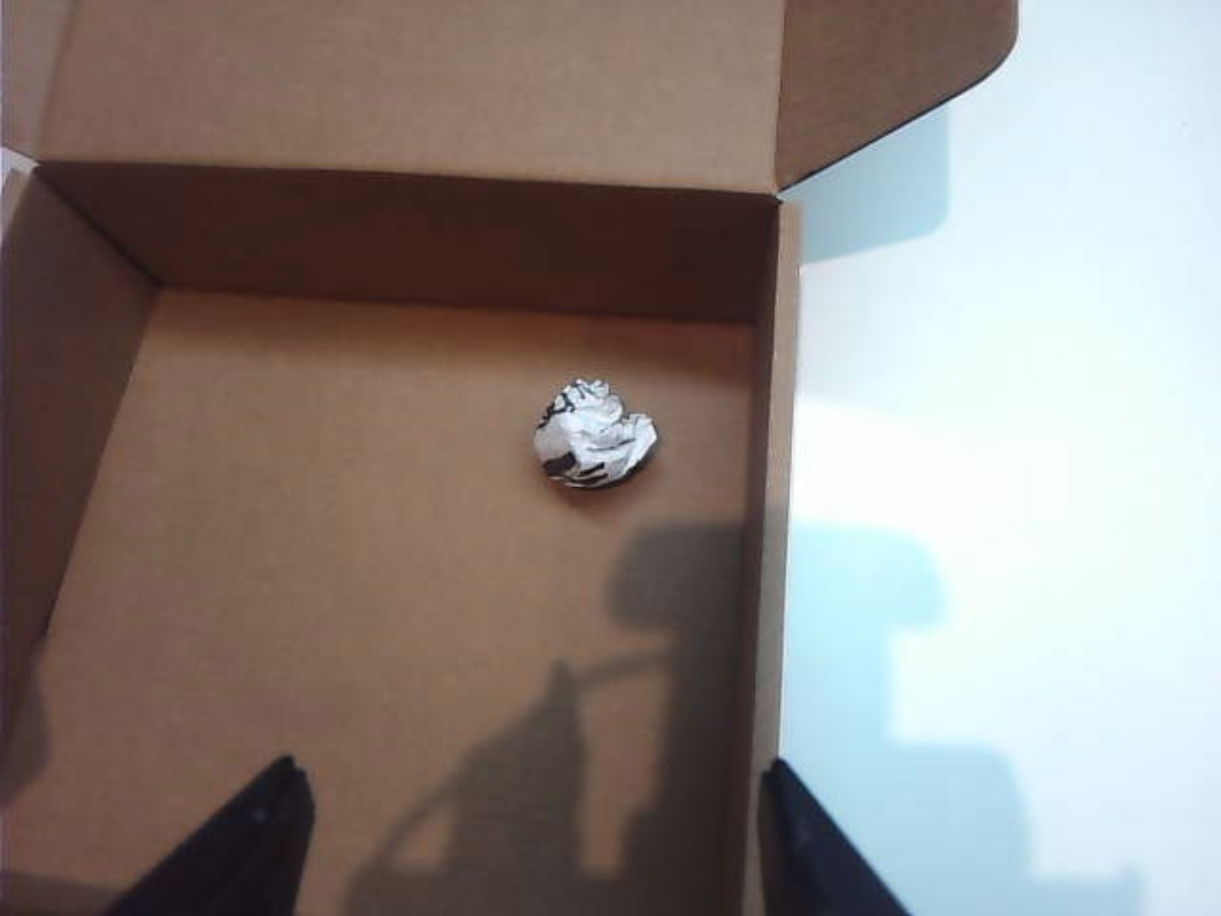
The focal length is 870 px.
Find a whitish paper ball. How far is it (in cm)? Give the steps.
Location: (586, 447)
Edges: (550, 407), (630, 472)
Size in the image = sqrt((630 - 550)^2 + (472 - 407)^2) = 103 px
True size: about 2.8 cm
Distance = focal length * true size / size in the image = 870 * 2.8 / 103 = 23.7 cm
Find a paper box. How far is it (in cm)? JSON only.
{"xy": [325, 239], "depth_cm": 24.8}
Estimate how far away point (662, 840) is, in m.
0.217
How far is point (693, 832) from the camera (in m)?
0.217
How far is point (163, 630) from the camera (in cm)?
24.5
